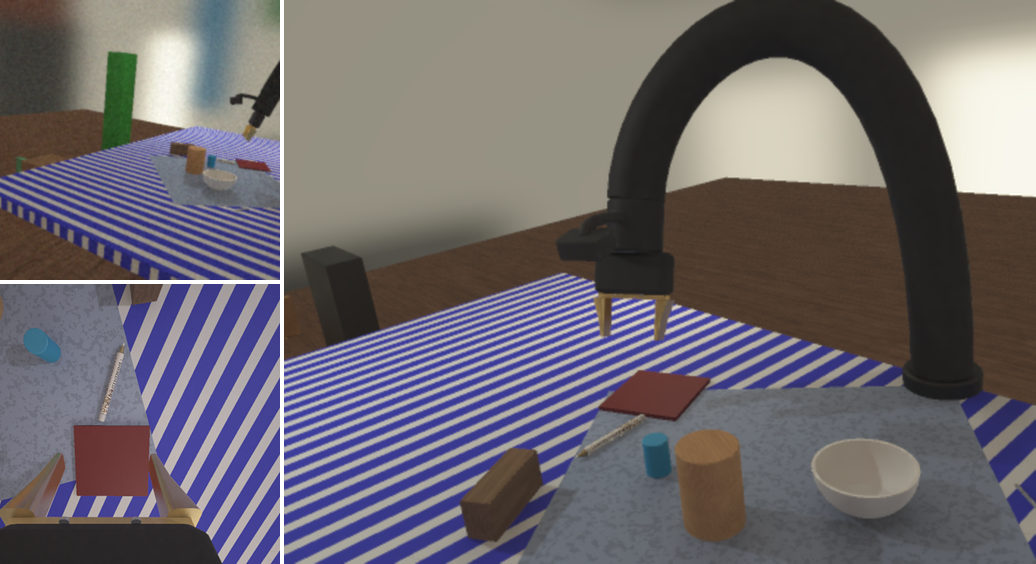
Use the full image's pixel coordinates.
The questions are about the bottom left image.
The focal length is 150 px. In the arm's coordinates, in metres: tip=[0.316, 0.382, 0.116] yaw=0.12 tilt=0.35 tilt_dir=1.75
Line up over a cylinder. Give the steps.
Cylinder: at (41, 345)
Where the gripper would land: (112, 435)
Offset right in the image ≈ -0.077 m
Offset up in the image ≈ 0.107 m
Image right, in the arm's axes = (cos(yaw), sin(yaw)) = (cos(0.12), sin(0.12)) = (0.993, 0.120)
Image up, in the arm's axes = (-sin(yaw), cos(yaw)) = (-0.120, 0.993)
Move = offset right · image right + offset up · image up = -0.077 · (0.993, 0.120) + 0.107 · (-0.120, 0.993) = (-0.089, 0.097) m
Goal = tip + move = (0.316, 0.382) + (-0.089, 0.097) = (0.227, 0.479) m
Length of the move = √((-0.089)² + 0.097²) = 0.132 m
Already lined up (within 0.02 m)? 0.132 ≥ 0.02, so no
